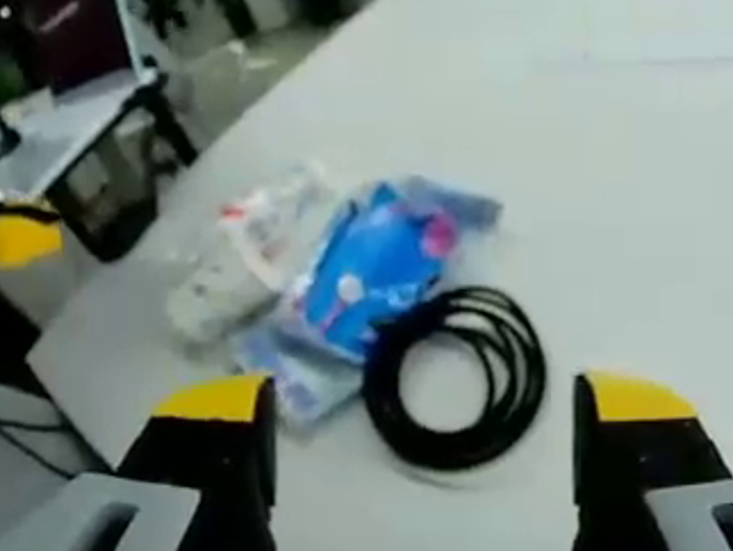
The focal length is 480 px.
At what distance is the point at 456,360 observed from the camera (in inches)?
11.77

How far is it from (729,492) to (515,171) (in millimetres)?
370

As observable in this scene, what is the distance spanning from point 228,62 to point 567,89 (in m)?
1.663

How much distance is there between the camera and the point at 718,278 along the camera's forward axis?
0.825 ft

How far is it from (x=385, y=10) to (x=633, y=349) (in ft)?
2.715

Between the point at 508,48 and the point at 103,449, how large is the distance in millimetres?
637

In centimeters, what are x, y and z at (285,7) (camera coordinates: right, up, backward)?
(-72.3, 219.4, -355.4)

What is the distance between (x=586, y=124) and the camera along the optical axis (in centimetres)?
39.8

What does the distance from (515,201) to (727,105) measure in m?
0.232

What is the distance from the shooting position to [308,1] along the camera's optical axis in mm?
3235

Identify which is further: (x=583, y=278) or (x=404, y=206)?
(x=404, y=206)

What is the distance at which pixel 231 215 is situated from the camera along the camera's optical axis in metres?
0.417

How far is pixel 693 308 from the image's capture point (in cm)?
25.0

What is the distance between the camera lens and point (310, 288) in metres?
0.338

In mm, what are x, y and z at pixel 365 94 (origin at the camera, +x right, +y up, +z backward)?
(-3, 238, -607)

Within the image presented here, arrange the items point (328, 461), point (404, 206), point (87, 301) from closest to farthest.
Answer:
point (328, 461) < point (404, 206) < point (87, 301)

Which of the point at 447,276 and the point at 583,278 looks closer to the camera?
the point at 583,278

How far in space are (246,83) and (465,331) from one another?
1782mm

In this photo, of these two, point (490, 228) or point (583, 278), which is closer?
point (583, 278)

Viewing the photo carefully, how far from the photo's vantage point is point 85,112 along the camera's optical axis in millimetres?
565

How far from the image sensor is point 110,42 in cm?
53.0

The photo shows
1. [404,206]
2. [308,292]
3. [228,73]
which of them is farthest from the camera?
[228,73]

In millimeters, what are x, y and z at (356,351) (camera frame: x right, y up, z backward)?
(-7, -50, -314)
